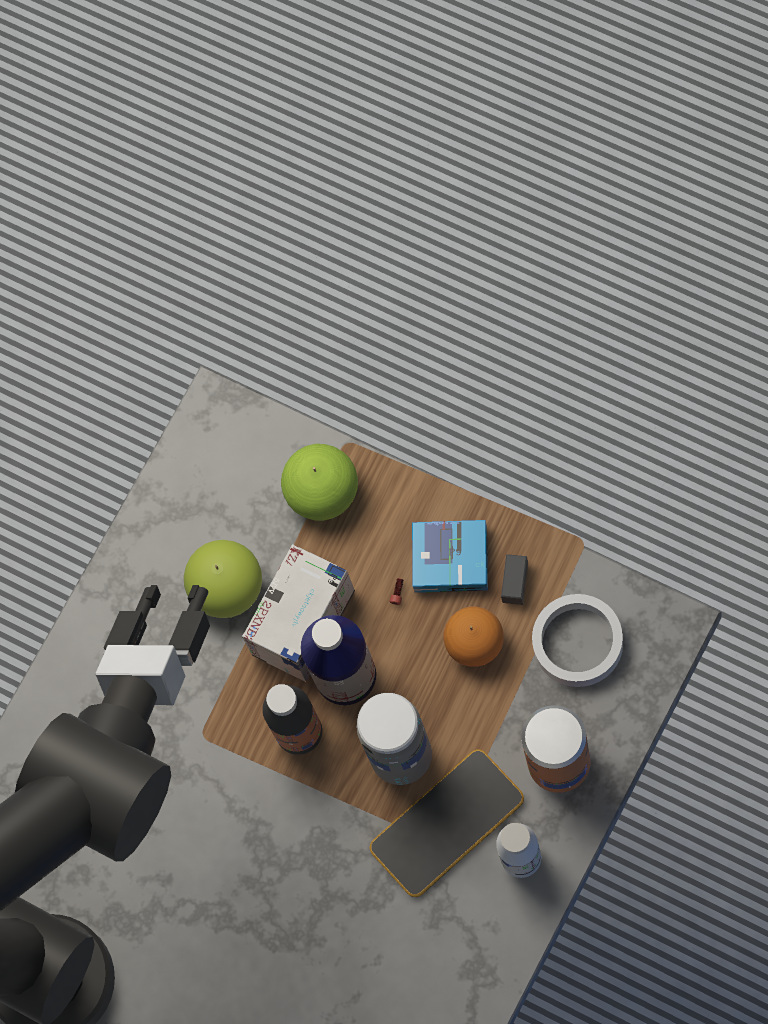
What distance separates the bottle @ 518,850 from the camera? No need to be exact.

3.1 m.

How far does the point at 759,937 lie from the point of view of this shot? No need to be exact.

4.0 m.

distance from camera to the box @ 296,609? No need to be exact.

3.2 m.

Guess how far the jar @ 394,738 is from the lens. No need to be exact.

3.1 m.

